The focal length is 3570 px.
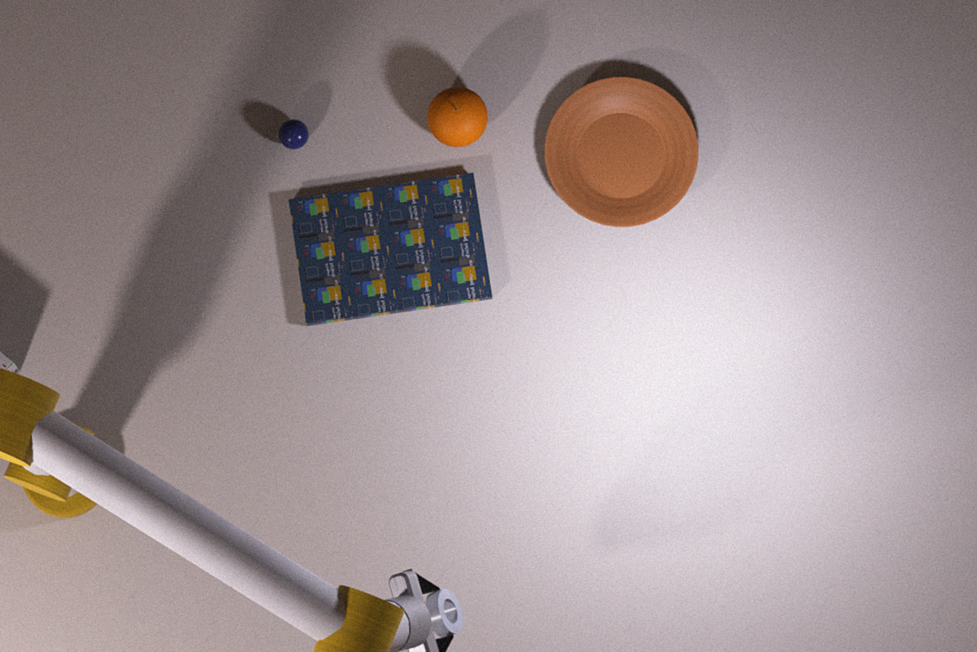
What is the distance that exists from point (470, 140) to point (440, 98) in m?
0.07

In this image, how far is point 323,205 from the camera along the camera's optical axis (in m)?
4.66

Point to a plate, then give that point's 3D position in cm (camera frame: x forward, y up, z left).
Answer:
(621, 152), at (468.8, 22.8, -17.5)

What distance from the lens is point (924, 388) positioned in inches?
182.49

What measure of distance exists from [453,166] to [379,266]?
16.8 centimetres

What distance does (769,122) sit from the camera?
4.70 metres

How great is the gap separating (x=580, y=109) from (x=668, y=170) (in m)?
0.14

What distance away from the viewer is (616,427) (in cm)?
462.5

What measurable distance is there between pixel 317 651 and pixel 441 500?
1.493 ft

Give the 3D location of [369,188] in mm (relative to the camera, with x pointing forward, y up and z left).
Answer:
(4664, 179, 156)

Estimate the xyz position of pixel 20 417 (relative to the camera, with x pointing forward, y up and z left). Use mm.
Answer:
(4124, -105, 539)

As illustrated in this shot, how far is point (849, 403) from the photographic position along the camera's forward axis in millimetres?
4632

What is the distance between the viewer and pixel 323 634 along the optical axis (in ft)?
13.78

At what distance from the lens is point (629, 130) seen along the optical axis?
4.69 m

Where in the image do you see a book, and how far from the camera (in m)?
(390, 249), 4.649 m

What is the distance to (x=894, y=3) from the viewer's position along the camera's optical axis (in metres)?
4.73
